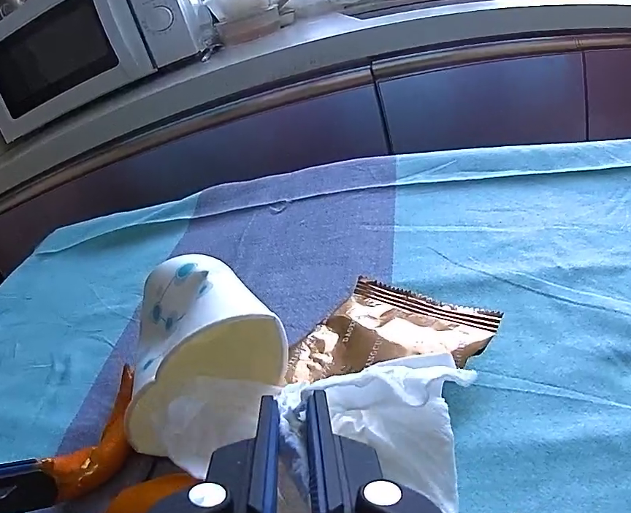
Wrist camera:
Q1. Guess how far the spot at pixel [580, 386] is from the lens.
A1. 0.156 metres

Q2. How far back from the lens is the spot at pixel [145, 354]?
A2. 0.177 metres

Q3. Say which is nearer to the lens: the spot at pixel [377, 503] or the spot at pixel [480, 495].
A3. The spot at pixel [377, 503]

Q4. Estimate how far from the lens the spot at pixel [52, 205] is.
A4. 0.628 metres

